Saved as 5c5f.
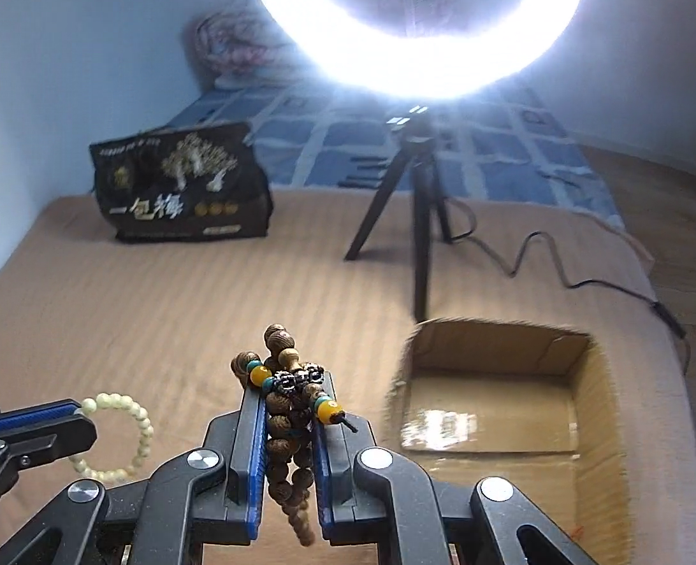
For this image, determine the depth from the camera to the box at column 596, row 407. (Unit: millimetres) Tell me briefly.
About 259 mm from the camera.
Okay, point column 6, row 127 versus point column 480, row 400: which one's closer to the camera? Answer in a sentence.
Point column 480, row 400 sits closer.
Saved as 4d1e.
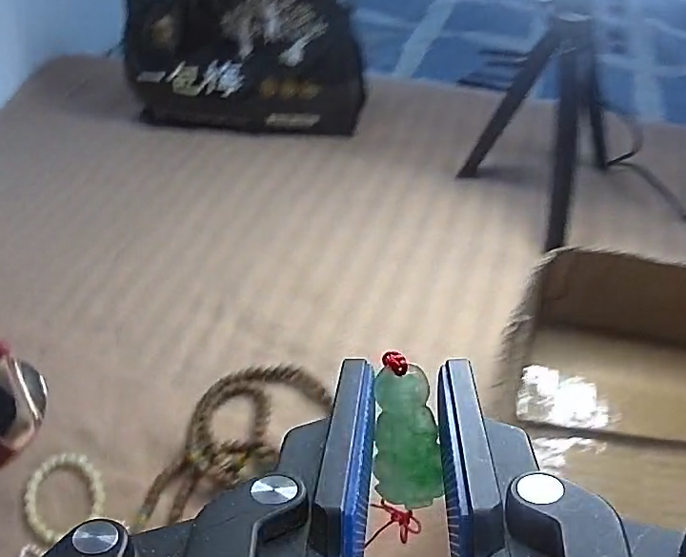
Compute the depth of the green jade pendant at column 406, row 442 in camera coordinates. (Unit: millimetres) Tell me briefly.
About 116 mm from the camera.
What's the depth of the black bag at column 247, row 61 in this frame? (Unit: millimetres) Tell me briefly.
About 507 mm.
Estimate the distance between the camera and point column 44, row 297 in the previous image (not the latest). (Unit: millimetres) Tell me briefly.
Estimated at 423 mm.
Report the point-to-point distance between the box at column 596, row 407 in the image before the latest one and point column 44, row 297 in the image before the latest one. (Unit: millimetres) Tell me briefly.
About 647 mm.
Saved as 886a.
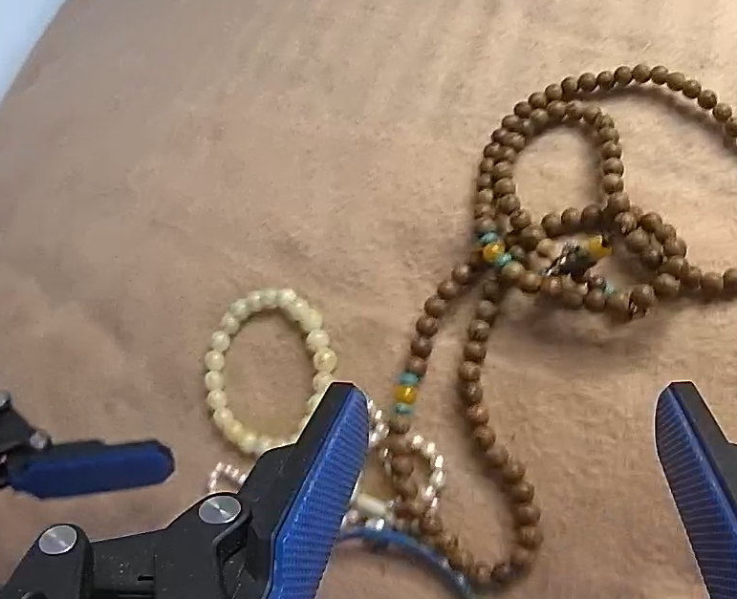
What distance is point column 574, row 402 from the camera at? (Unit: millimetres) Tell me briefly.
Around 155 mm.
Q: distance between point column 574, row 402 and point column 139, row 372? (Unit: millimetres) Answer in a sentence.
That's roughly 181 mm.
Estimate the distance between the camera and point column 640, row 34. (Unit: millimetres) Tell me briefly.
Looks like 180 mm.
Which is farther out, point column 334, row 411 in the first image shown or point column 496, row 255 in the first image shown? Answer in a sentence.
Point column 496, row 255 in the first image shown, it's more distant.
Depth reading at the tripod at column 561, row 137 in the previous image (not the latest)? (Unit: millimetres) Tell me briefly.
About 375 mm.
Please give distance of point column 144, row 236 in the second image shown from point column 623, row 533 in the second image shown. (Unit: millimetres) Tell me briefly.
Looks like 447 mm.
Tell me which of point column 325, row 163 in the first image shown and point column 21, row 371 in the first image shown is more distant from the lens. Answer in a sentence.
Point column 325, row 163 in the first image shown is the farther one.
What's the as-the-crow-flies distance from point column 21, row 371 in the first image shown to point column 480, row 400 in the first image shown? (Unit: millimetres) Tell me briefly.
498 mm
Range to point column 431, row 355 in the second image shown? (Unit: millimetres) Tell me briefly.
Looks like 362 mm.
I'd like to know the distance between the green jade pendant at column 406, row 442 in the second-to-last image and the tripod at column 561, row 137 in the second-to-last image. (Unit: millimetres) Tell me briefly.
Close to 320 mm.
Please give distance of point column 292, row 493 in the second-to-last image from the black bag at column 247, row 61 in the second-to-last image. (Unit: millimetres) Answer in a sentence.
I get 489 mm.
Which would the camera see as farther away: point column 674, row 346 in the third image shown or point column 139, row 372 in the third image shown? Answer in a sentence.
My answer is point column 139, row 372 in the third image shown.
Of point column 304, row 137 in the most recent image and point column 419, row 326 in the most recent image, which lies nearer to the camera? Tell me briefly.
point column 419, row 326 in the most recent image
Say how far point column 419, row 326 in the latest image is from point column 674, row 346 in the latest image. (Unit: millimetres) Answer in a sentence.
I'd say 76 mm.
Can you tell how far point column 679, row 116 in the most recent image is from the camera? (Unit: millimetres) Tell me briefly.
Depth: 164 mm.
